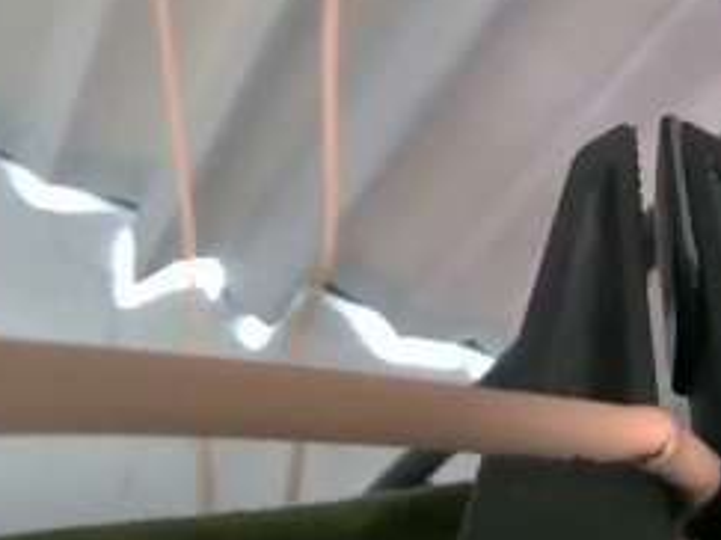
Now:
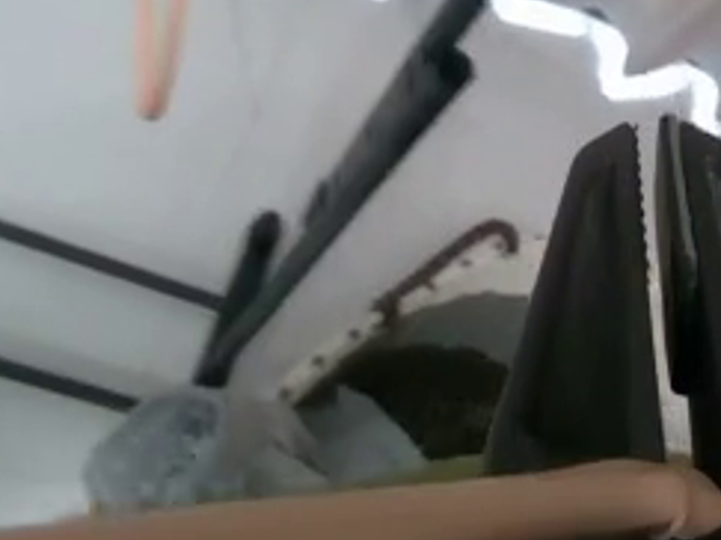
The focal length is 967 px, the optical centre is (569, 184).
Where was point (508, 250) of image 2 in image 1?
out of view
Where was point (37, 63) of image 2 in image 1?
out of view
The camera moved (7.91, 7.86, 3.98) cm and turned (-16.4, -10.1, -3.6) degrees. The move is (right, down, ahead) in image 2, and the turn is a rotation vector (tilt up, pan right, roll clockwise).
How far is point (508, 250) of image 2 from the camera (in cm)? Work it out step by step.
Same point in image 1: out of view, so can't triangulate
Depth ~ 83.4 cm
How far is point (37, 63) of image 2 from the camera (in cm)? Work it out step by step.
Same point in image 1: out of view, so can't triangulate
Depth ~ 115.7 cm
